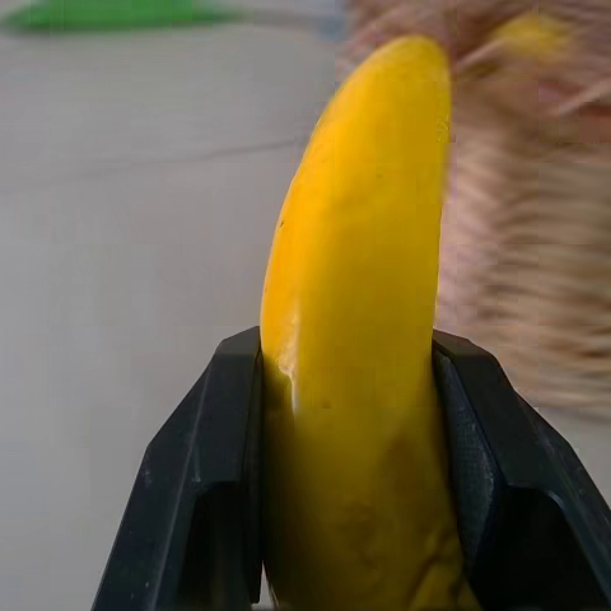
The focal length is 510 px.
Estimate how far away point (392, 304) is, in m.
0.075
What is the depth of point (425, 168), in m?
0.092
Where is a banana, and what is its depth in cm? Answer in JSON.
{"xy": [360, 535], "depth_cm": 6.4}
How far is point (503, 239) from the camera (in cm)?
13.9
